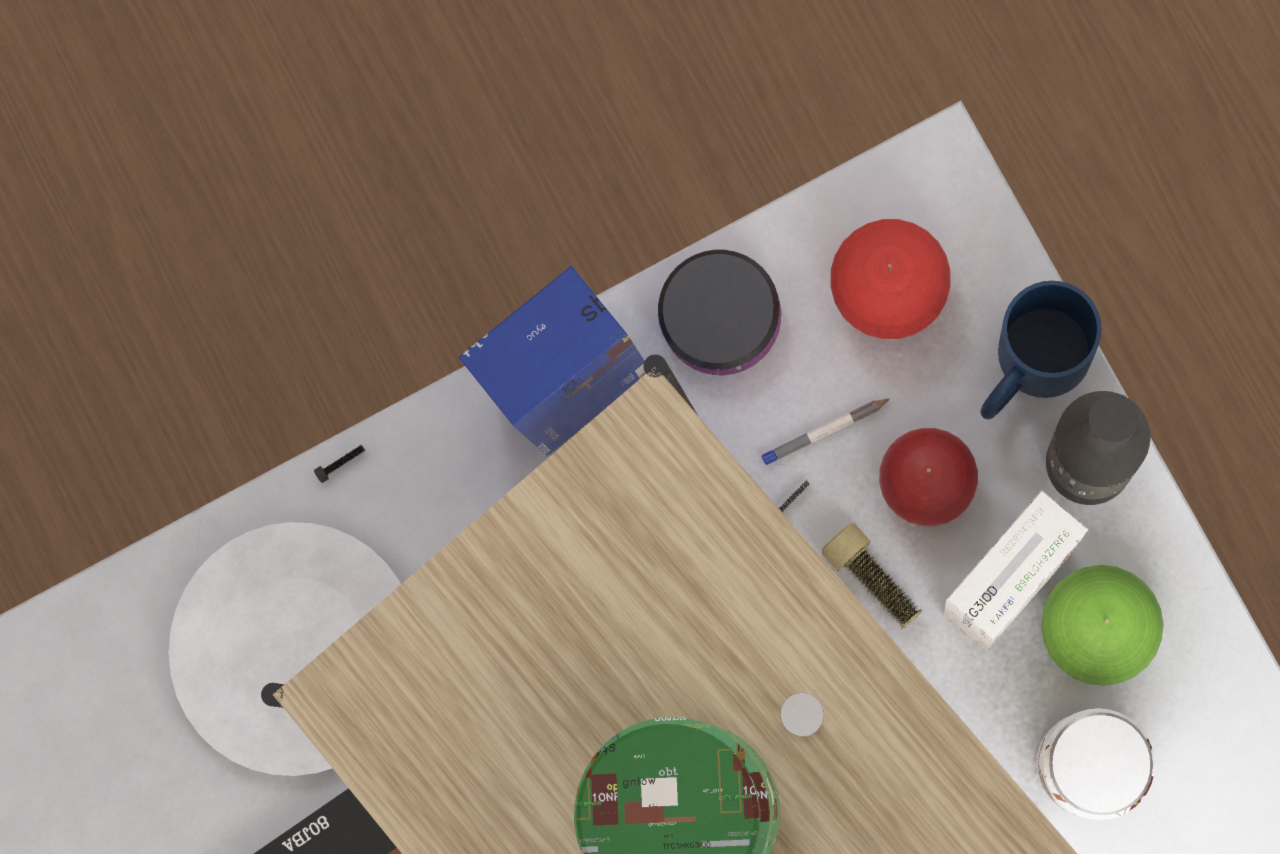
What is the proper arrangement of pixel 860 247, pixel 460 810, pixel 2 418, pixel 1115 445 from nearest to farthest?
pixel 460 810, pixel 1115 445, pixel 860 247, pixel 2 418

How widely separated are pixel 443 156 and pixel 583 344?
42.65 inches

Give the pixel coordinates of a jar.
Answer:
[1096, 764]

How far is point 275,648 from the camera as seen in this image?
6.227ft

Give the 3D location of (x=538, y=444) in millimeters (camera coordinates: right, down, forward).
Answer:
(-70, 12, 1844)

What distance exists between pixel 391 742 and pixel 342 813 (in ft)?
2.230

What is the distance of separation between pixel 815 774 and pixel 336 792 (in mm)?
770

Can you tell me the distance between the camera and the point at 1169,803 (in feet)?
5.990

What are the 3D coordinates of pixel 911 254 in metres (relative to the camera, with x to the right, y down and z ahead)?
(0.184, -0.117, 1.818)

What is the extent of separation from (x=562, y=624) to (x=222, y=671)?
0.751 meters

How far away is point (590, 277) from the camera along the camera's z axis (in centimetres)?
275.5

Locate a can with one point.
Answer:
[719, 312]

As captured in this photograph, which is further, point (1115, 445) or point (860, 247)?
point (860, 247)

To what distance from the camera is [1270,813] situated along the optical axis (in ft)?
5.966

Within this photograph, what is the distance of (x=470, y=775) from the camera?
1194 mm

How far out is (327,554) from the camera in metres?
1.896

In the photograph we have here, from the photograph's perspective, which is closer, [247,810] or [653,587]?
[653,587]

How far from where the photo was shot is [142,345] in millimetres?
2794

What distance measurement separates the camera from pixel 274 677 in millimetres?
1895
